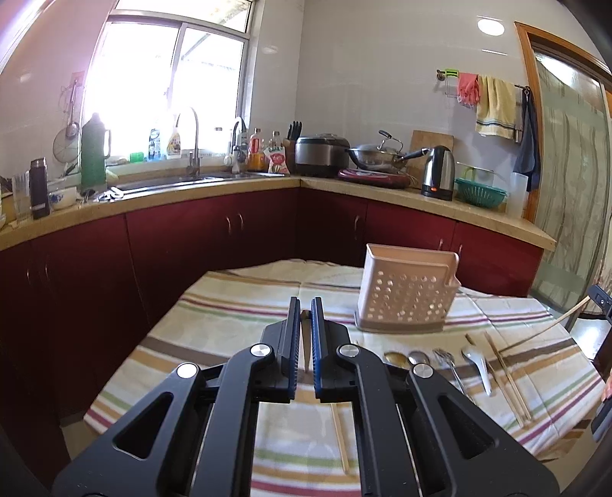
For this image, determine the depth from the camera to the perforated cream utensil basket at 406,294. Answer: ~14.3 inches
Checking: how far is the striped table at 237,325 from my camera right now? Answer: ~15.4 inches
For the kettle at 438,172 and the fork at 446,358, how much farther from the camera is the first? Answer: ~19.7 inches
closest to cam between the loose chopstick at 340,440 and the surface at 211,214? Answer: the loose chopstick at 340,440
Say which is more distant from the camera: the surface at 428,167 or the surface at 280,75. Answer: the surface at 280,75
